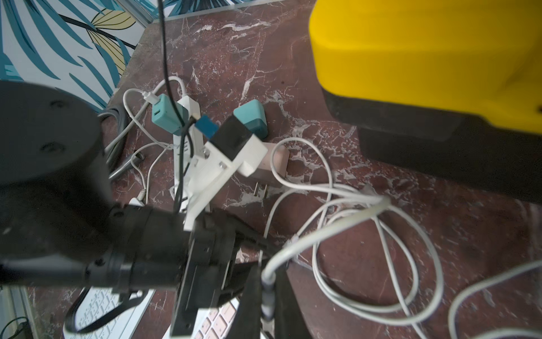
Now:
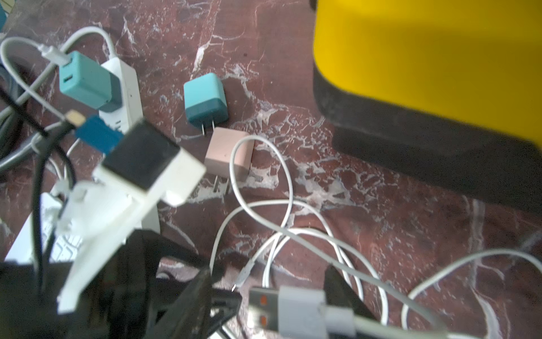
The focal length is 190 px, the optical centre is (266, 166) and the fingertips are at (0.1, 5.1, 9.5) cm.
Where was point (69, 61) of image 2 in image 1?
[159, 100]
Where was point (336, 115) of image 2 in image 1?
[341, 116]
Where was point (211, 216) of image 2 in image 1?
[252, 218]
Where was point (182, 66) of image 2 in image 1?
[232, 97]
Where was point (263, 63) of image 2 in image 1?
[297, 87]
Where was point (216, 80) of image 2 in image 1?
[258, 104]
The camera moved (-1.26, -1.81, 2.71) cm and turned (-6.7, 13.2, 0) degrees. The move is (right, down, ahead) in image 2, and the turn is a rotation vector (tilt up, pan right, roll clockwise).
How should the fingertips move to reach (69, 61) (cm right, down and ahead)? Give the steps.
Same point in image 1: (159, 100)
Lens distortion: small, but non-square pixels can throw off triangulation
Estimated depth: about 19.1 cm
Right of the camera: about -19.8 cm
Down from the camera: about -9.9 cm
From the fingertips = (right, down, depth) - fingertips = (-19.8, -9.9, 19.1) - (0.1, 5.1, 9.5) = (-19.9, -15.0, 9.6) cm
If I closed now, would that point be between the fingertips? no
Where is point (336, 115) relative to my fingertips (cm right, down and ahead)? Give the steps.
Same point in image 1: (341, 116)
Lens distortion: small
With the camera's turn undone = (341, 116) rotated by (6.7, -13.2, 0) degrees = (296, 95)
Disparity in x = 296 - 336 = -40 px
Pixels from centre = 296 - 266 = 30 px
Depth = (focal length * move right - pixels from centre * move ahead) / disparity = (190 * (-1.26) - 30 * 2.71) / (-40) = (-239.4 - 81.3) / (-40) = -320.7 / (-40) = 8.0 cm
Right of the camera: about 2.9 cm
Down from the camera: about -2.0 cm
From the fingertips = (right, down, depth) - fingertips = (2.9, -2.0, 8.0) - (0.1, 5.1, 9.5) = (2.8, -7.1, -1.5) cm
If I closed now, would that point be between the fingertips? no
